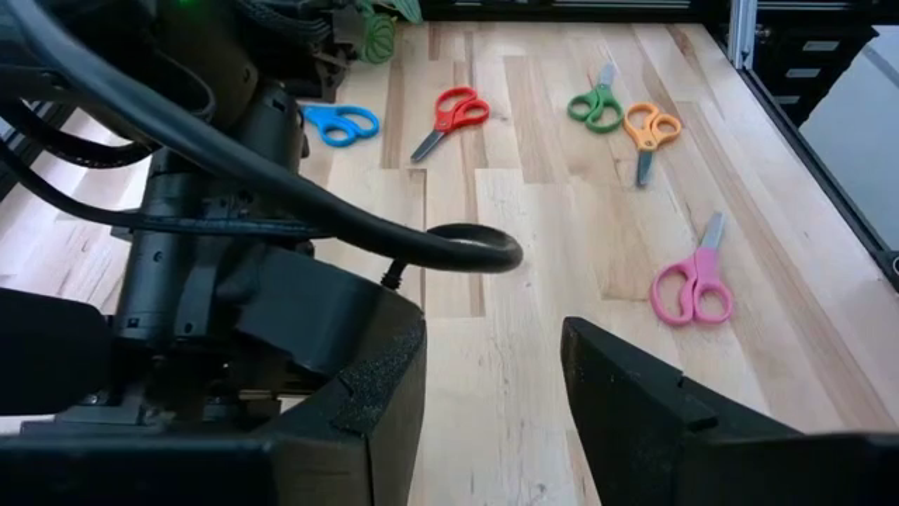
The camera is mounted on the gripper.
### If the arm slides the red scissors at (469, 113) to the right in the image, does that move it away from or toward the pink scissors at (697, 266)? Format: JSON
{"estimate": "toward"}

### If you average the pixel positions of the red scissors at (469, 113) and the pink scissors at (697, 266), is the result to the right or left of the red scissors at (469, 113)? Format: JSON
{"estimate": "right"}

### Zoomed in at the bottom of this image and scrolling up, which of the red scissors at (469, 113) or the pink scissors at (697, 266) comes into view first? Format: JSON
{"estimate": "the pink scissors"}

